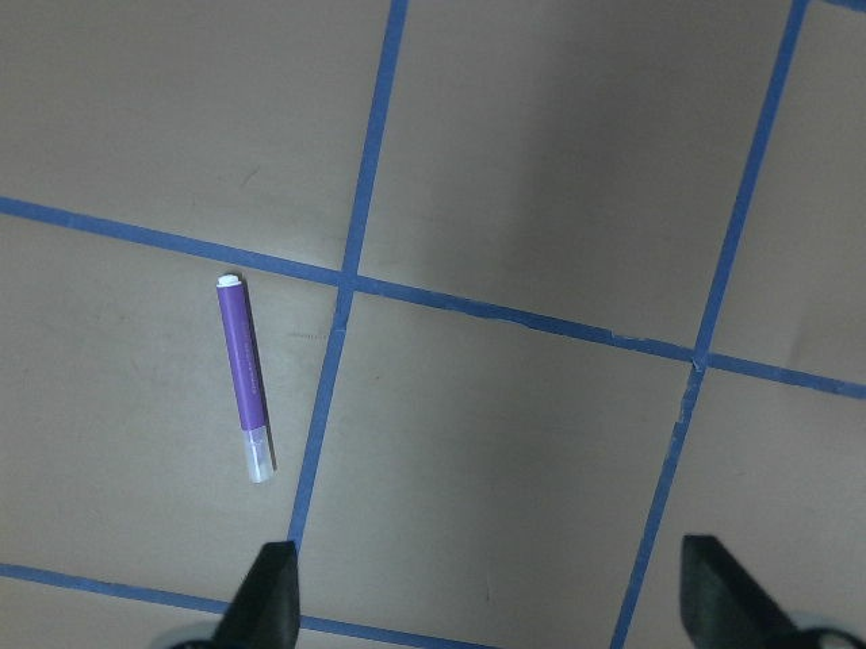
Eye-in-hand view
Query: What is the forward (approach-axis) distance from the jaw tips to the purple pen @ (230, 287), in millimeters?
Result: Moving straight along its axis, the tool tip reaches the level of the purple pen @ (230, 287) after 231 millimeters.
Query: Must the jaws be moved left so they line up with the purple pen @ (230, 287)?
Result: yes
